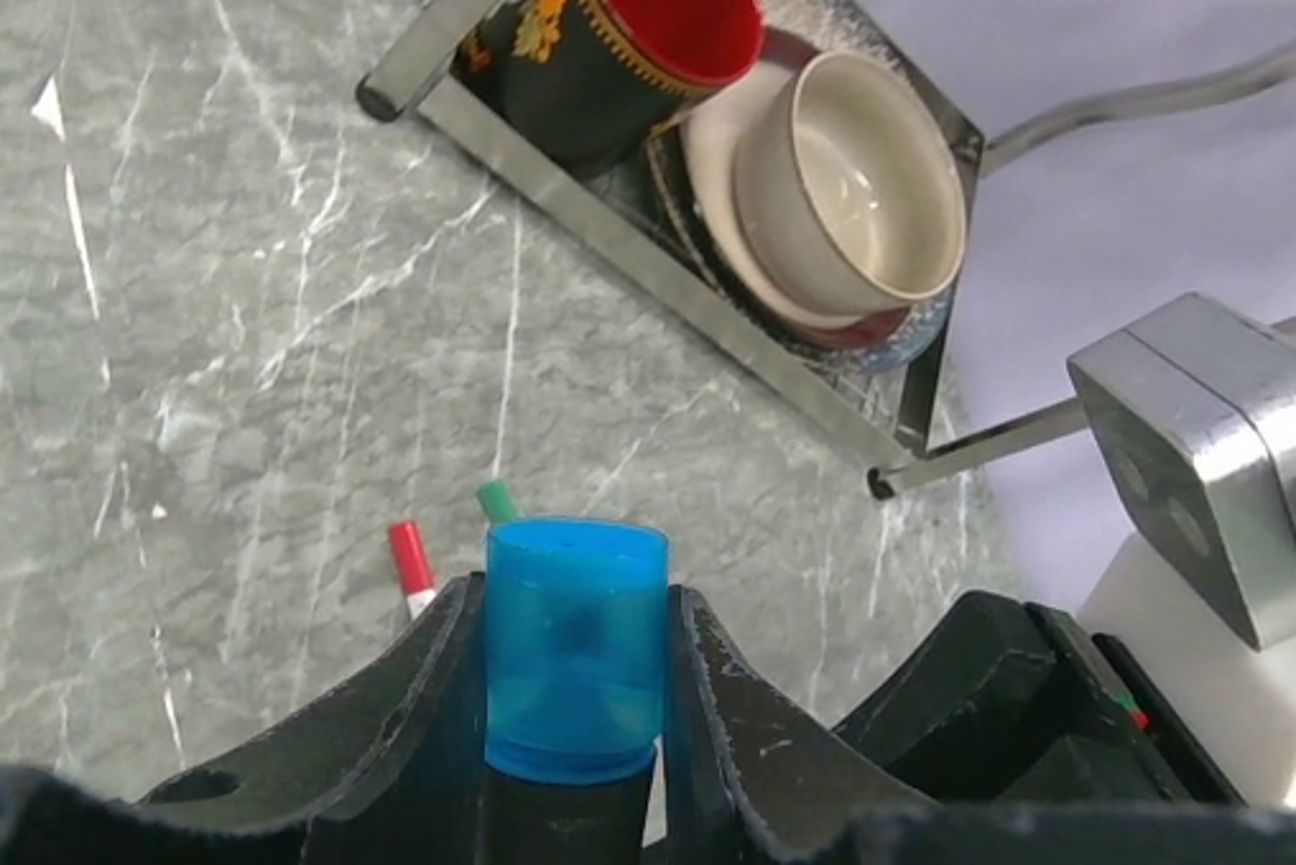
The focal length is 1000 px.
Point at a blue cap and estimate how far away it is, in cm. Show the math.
Location: (572, 585)
Edge pixels: (576, 521), (576, 782)
Span in the image = 782 − 521 = 261 px
Physical span ≈ 3.8 cm
Distance = focal length × physical span / span in the image = 1000 × 3.8 / 261 = 14.6 cm
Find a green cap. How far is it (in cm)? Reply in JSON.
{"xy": [493, 496], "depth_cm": 45.6}
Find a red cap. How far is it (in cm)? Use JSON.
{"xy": [409, 552], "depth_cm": 41.7}
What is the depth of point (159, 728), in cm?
34.7
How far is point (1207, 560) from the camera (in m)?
0.15
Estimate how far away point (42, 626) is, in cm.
33.2
